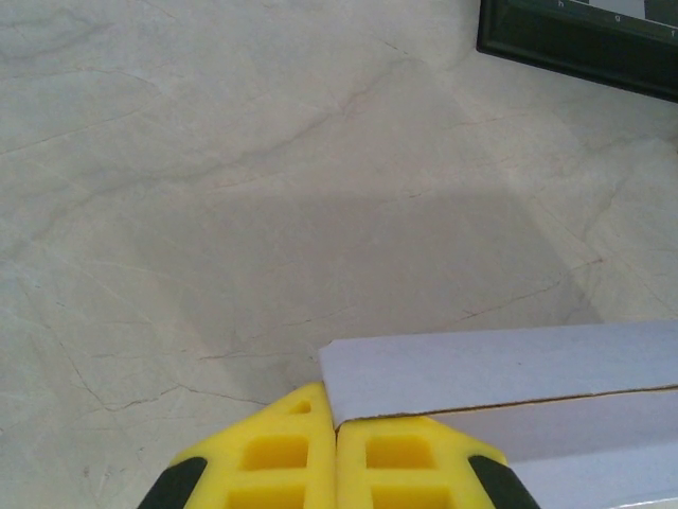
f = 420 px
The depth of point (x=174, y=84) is 26.1 centimetres.
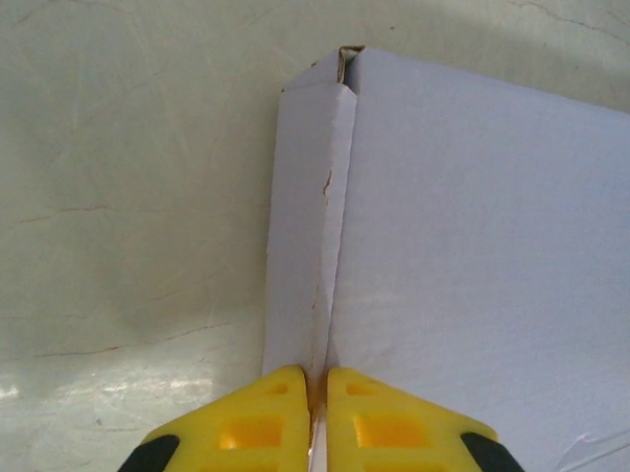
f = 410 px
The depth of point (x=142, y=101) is 8.8 centimetres.
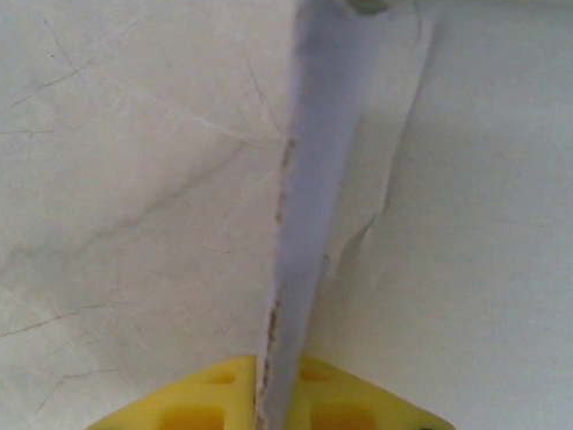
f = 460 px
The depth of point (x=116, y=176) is 10.9 centimetres.
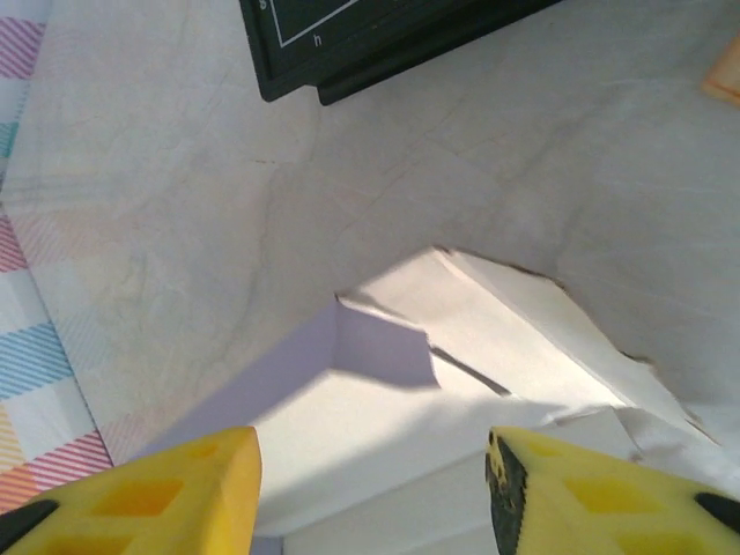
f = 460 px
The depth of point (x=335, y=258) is 26.2 centimetres.
